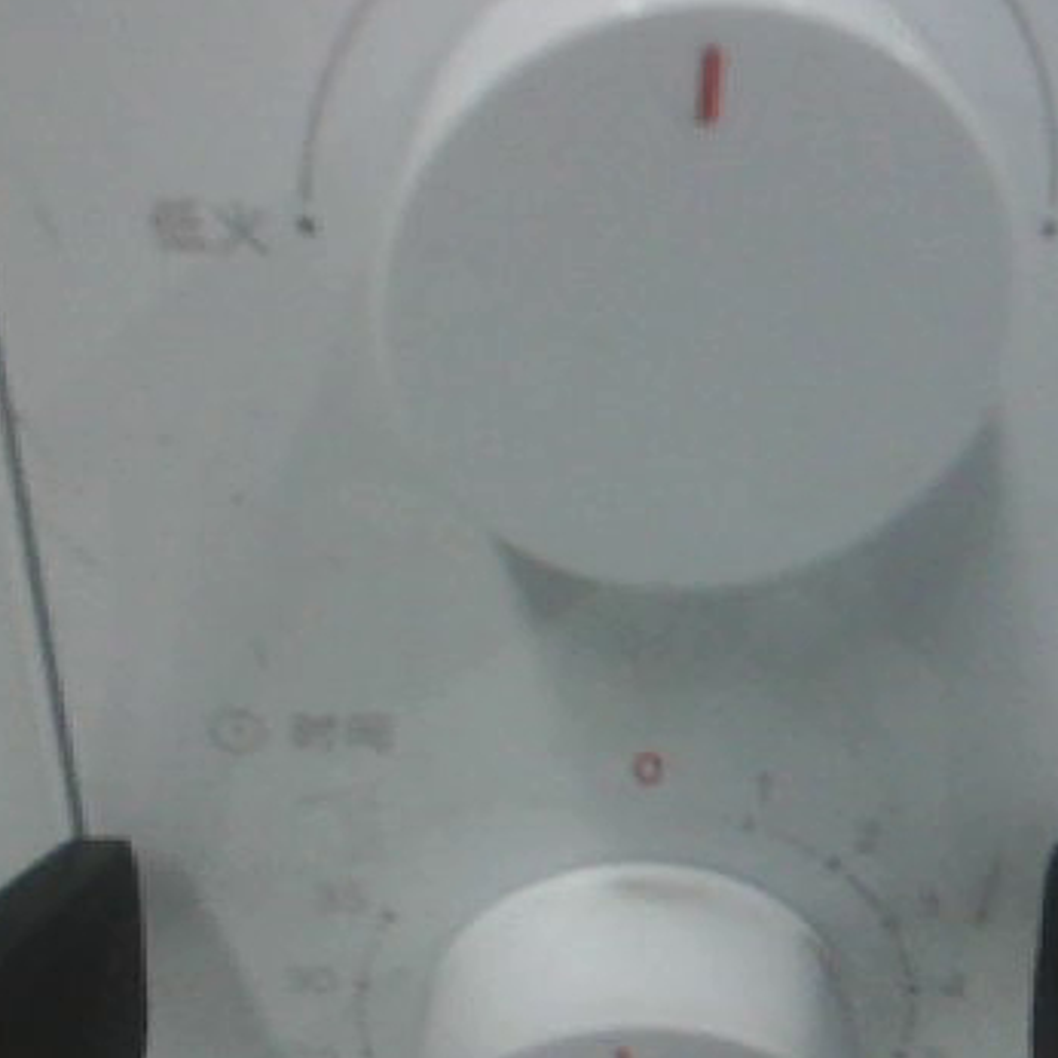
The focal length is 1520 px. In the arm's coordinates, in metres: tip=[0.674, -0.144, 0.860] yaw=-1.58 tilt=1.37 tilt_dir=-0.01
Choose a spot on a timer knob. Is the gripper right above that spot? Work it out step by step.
Timer knob: pixel (628, 1047)
Going straight down, the gripper lands at: (600, 944)
Error right in the picture ≈ 0.002 m
Error up in the picture ≈ -0.008 m
Picture right, in the arm's axes = (cos(yaw), sin(yaw)) = (cos(-1.58), sin(-1.58)) = (-0.009, -1.000)
Picture up, in the arm's axes = (-sin(yaw), cos(yaw)) = (1.000, -0.009)
Move = error right × picture right + error up × picture up = 0.002 × (-0.009, -1.000) + (-0.008) × (1.000, -0.009) = (-0.008, -0.002) m
New position = tip + move = (0.674, -0.144) + (-0.008, -0.002) = (0.666, -0.146) m
Distance to move = √((-0.008)² + (-0.002)²) = 0.008 m
Lined up (within 0.02 m)? 0.008 < 0.02, so yes
